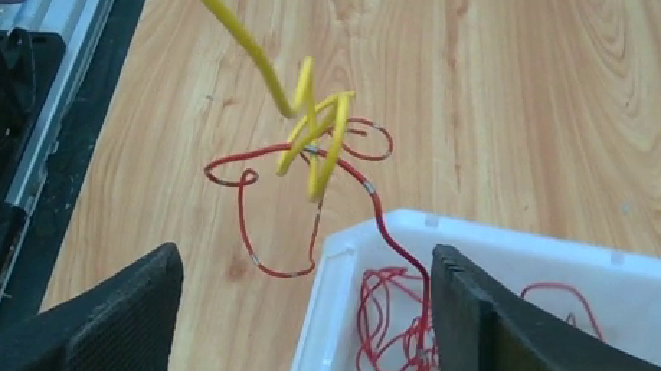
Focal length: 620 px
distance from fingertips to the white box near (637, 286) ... 21.0 centimeters.
